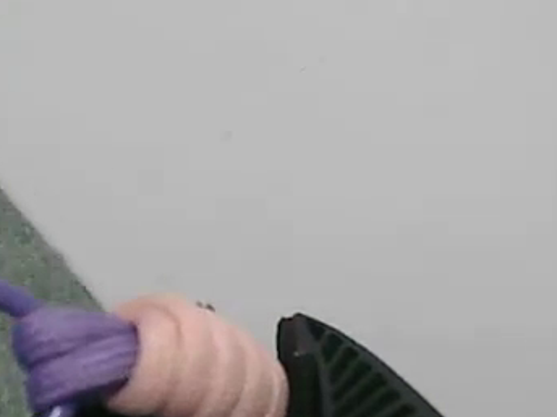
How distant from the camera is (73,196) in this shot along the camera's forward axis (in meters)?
0.41

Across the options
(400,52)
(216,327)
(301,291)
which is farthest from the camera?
(301,291)

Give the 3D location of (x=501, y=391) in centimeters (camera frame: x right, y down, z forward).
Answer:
(10.9, 9.0, 35.4)

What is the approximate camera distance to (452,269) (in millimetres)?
345

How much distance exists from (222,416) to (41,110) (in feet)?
1.08

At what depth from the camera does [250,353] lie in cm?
11.2

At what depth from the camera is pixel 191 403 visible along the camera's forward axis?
10.3 centimetres

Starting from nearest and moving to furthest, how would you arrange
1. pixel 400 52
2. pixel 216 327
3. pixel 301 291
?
pixel 216 327, pixel 400 52, pixel 301 291

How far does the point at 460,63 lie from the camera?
0.32 m

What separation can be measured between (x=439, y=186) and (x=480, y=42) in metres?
0.07

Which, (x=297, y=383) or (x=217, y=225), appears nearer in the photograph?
(x=297, y=383)

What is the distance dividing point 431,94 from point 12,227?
0.25 m

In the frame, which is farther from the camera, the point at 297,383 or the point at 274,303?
the point at 274,303

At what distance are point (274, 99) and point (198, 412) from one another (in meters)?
0.26

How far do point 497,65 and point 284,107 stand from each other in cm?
10.1

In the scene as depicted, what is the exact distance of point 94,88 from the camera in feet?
1.26

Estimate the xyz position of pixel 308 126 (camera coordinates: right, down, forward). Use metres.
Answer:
(0.014, -0.039, 0.349)

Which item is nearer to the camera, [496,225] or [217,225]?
[496,225]

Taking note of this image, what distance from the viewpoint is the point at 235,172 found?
368 mm

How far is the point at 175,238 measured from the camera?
15.33 inches

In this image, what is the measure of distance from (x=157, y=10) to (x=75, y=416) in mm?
296

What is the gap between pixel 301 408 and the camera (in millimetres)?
112

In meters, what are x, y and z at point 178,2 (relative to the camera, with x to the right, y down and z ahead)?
(-0.048, -0.101, 0.357)
